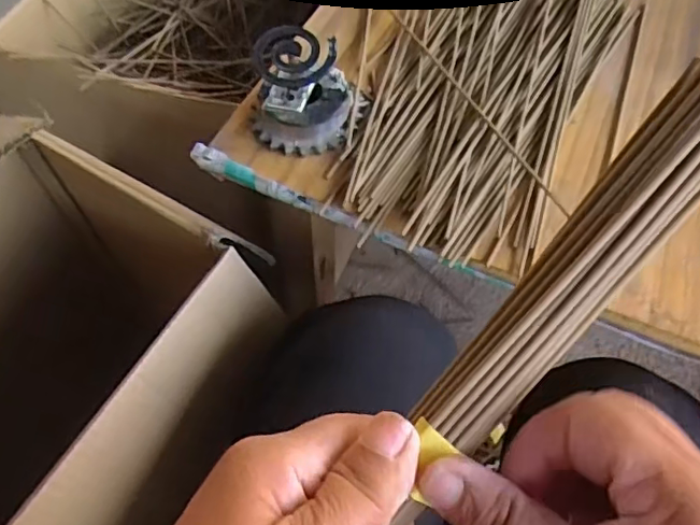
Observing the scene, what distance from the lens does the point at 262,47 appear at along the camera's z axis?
46.4cm

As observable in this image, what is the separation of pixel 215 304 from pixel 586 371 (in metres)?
0.266

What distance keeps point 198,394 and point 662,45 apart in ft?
1.582

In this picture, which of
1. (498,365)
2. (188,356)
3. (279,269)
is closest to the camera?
(498,365)

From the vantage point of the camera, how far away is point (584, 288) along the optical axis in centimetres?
19.1

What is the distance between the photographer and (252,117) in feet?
1.657

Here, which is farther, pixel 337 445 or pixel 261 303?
pixel 261 303

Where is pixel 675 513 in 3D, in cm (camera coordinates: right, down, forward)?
(8.2, 6.3, 15.6)

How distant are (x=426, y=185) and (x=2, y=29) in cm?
50.9

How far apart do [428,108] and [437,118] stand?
0.045ft

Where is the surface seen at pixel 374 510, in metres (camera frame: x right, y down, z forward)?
(0.007, 0.071, 0.178)

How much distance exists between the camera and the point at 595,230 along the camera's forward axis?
7.55 inches

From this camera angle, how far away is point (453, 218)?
43.5 centimetres

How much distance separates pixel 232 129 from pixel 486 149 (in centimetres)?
19.9

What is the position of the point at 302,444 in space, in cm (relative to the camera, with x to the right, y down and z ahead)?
(-1.4, 5.5, 18.9)

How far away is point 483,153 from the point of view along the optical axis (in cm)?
46.4

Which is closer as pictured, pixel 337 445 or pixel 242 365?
pixel 337 445

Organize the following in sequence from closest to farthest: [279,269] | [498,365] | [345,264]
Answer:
[498,365] → [279,269] → [345,264]

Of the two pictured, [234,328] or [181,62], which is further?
[181,62]

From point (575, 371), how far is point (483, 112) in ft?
0.676

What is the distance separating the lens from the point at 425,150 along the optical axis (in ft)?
1.560

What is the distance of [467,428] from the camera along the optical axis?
194 millimetres

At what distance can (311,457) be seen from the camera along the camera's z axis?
0.615ft
